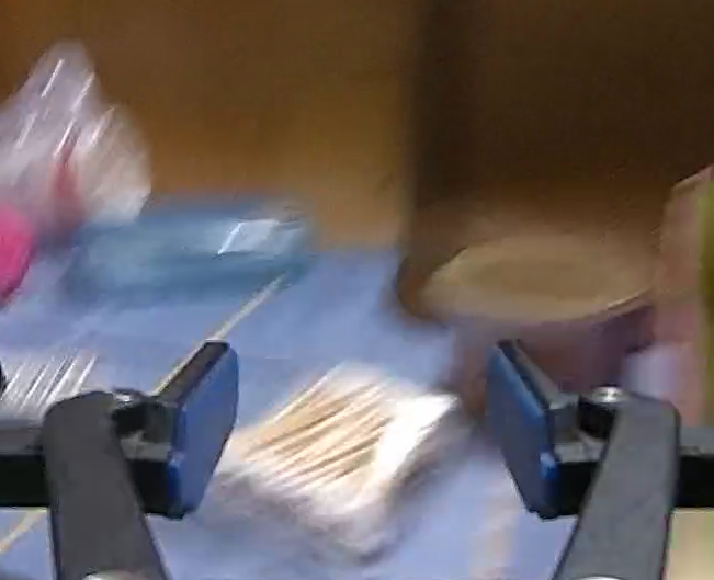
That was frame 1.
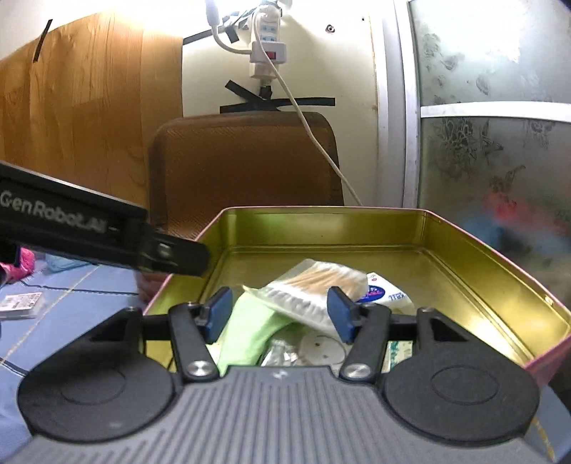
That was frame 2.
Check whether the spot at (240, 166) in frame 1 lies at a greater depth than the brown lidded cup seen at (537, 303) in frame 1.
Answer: Yep.
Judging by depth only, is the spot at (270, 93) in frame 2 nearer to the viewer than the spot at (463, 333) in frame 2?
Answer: Nope.
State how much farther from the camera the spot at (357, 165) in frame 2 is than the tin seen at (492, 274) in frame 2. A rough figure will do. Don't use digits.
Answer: Three hundred forty-one millimetres.
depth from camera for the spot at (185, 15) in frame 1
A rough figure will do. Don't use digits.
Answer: Five hundred sixty-nine millimetres.
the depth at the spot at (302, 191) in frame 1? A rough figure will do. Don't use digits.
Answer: Five hundred ninety-six millimetres.
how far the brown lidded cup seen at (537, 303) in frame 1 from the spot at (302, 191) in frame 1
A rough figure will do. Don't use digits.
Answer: Three hundred twenty-three millimetres.
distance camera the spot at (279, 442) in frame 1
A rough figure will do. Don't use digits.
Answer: Two hundred seventy-four millimetres.
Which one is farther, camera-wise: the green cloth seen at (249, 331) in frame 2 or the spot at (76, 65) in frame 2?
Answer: The spot at (76, 65) in frame 2.
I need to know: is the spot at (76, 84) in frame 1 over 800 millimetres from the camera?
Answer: Nope.
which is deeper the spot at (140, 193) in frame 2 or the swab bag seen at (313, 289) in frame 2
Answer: The spot at (140, 193) in frame 2.
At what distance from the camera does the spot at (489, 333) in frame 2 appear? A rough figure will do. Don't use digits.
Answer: One hundred eighty-one millimetres.
